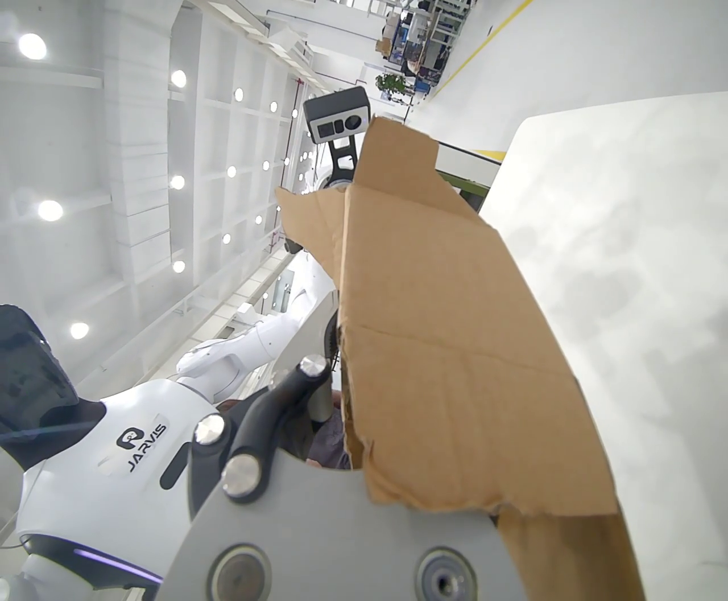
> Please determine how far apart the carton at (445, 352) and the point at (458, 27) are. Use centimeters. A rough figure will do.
564 centimeters
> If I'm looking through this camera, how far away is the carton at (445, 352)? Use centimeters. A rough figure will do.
7 centimeters
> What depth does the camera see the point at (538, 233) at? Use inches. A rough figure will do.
16 inches
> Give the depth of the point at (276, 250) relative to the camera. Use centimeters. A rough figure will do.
770 centimeters
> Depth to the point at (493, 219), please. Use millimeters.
552 millimeters
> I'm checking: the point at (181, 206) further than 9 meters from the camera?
no
